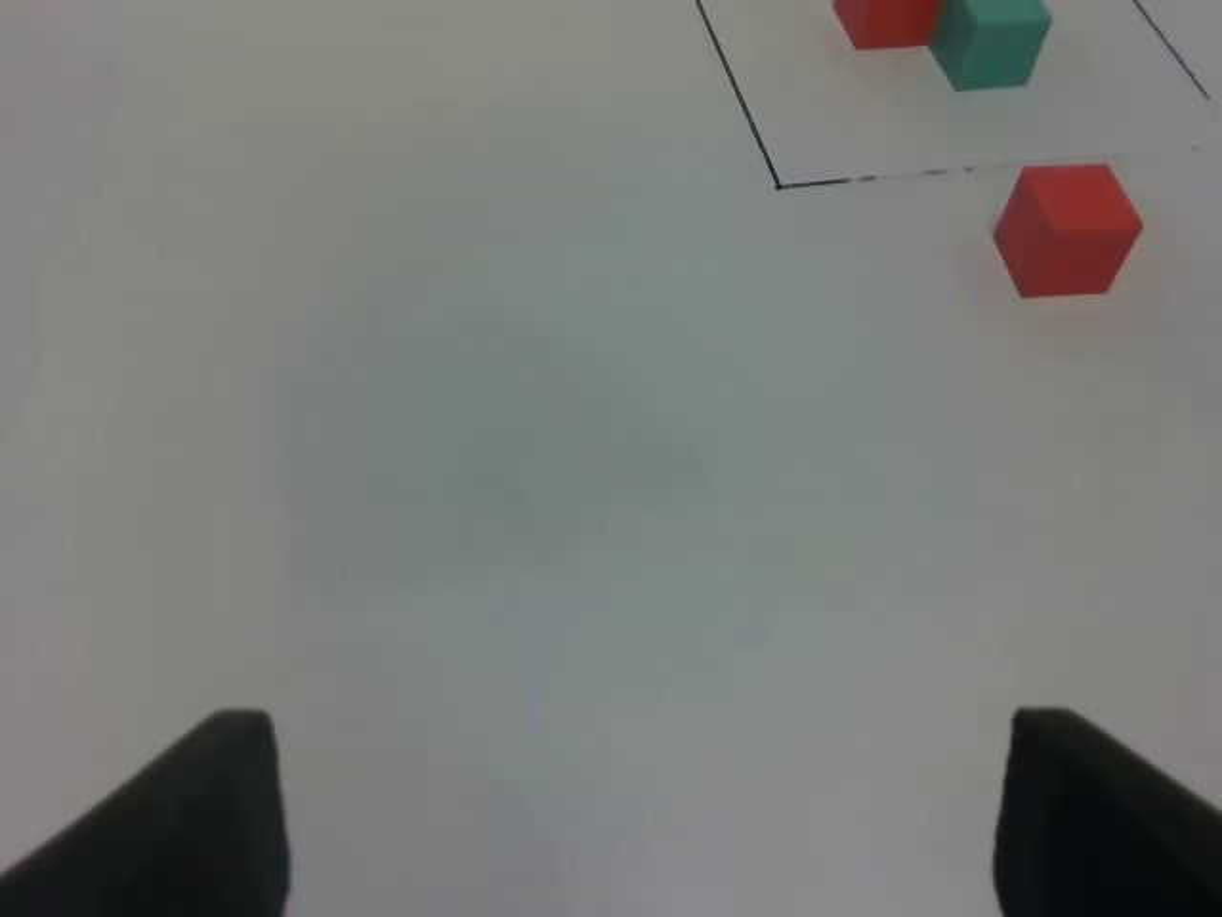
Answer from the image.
Question: With the gripper opened to 10 centimetres, will the scattered red cube at (1068, 230) fit between the fingers? Return a boolean.
Answer: True

Question: what is distance of the scattered red cube at (1068, 230) to the camera
Answer: 47.5 centimetres

